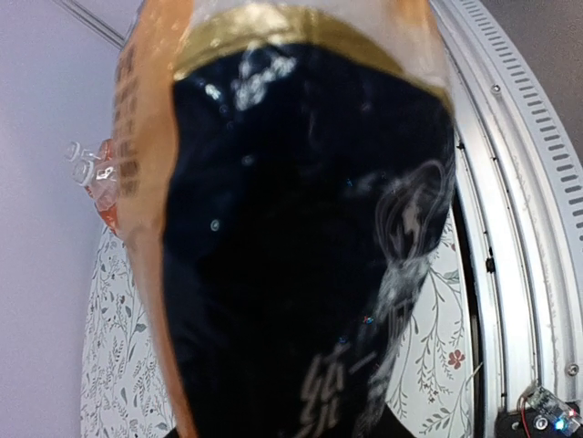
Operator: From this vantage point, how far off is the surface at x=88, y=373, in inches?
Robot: About 19.5 in
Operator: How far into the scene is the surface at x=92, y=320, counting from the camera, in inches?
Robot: About 21.4 in
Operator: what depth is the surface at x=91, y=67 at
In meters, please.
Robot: About 0.699 m
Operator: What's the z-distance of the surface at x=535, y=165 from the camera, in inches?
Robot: About 8.6 in
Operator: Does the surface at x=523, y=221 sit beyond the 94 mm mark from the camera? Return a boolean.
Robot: True
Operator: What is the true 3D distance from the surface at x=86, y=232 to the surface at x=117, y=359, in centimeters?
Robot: About 33.5 cm
